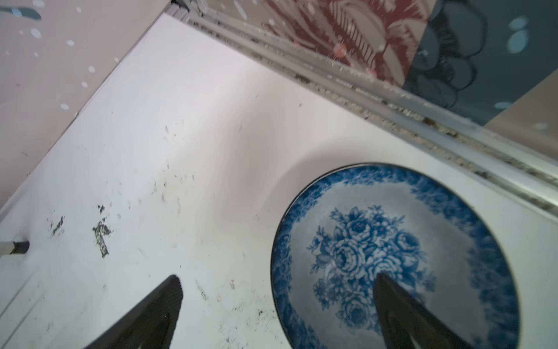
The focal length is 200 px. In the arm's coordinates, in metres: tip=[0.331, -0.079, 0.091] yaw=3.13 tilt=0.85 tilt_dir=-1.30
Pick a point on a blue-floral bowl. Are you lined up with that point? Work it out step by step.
Blue-floral bowl: pixel (393, 256)
Going straight down, the gripper lands at: (293, 273)
Offset right in the picture ≈ 0.065 m
Offset up in the picture ≈ 0.009 m
Picture right, in the arm's axes = (cos(yaw), sin(yaw)) = (cos(3.13), sin(3.13)) = (-1.000, 0.012)
Picture up, in the arm's axes = (-sin(yaw), cos(yaw)) = (-0.012, -1.000)
Move = offset right × picture right + offset up × picture up = 0.065 × (-1.000, 0.012) + 0.009 × (-0.012, -1.000) = (-0.065, -0.008) m
Goal = tip + move = (0.331, -0.079) + (-0.065, -0.008) = (0.266, -0.087) m
Length of the move = √((-0.065)² + (-0.008)²) = 0.065 m
Lined up (within 0.02 m)? 0.065 ≥ 0.02, so no
